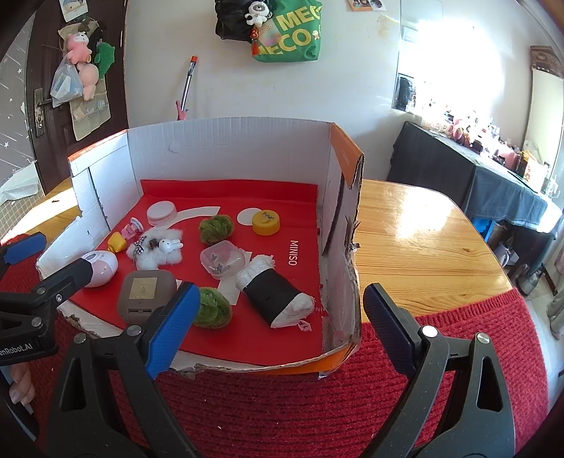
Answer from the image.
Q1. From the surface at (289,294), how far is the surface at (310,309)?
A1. 1.7 cm.

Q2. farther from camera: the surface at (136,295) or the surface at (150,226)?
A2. The surface at (150,226).

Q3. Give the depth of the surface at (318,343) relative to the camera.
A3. 13.0 cm.

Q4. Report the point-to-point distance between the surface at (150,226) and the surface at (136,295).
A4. 12.2 cm.

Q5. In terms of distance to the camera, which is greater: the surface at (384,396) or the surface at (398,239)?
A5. The surface at (398,239).

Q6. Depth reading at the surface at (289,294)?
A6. 14.1 cm.

